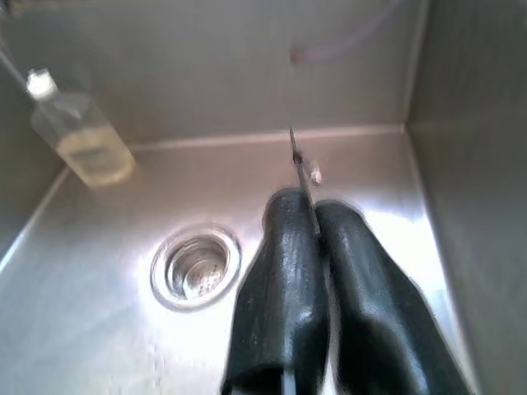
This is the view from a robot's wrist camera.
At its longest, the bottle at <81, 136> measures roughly 0.17 m.
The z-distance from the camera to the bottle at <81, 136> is 0.42 m.
